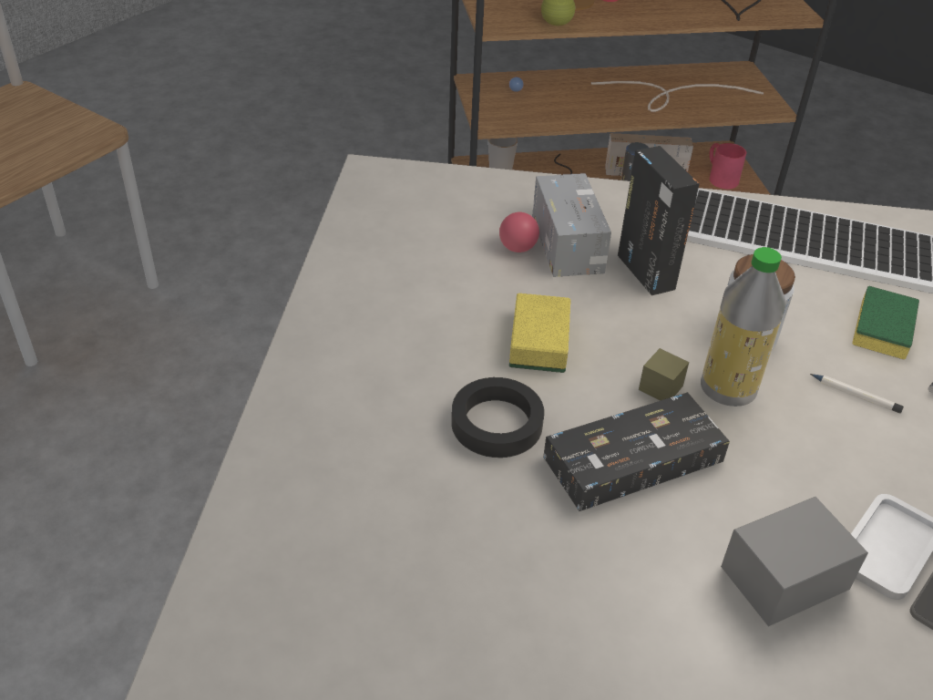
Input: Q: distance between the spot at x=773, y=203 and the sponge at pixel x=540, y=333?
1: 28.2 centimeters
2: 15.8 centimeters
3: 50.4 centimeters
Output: 3
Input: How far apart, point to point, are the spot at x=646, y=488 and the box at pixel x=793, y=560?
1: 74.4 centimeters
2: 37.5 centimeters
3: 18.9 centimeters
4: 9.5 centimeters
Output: 3
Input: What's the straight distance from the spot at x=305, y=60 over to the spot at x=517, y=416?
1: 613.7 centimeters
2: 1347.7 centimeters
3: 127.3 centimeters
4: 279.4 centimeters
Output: 4
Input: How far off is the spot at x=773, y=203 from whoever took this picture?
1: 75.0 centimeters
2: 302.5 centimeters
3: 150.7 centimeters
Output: 3
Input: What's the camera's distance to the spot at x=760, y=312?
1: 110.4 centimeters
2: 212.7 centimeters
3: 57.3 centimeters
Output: 1
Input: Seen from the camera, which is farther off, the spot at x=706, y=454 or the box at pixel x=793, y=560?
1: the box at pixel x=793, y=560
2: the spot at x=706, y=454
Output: 2
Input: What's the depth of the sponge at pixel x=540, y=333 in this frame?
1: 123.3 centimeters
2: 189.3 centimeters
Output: 1
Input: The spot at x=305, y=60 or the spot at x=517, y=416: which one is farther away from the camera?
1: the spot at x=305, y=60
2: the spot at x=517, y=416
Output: 1
